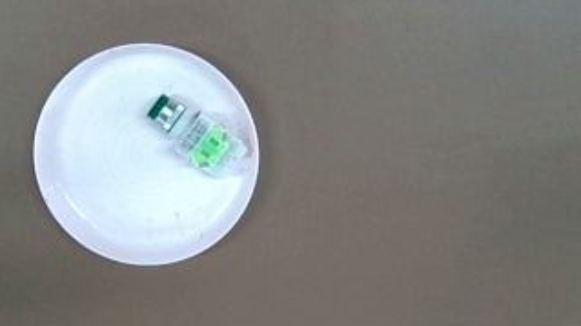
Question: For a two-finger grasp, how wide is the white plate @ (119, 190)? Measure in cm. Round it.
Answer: 18

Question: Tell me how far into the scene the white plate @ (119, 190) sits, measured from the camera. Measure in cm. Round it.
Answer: 59

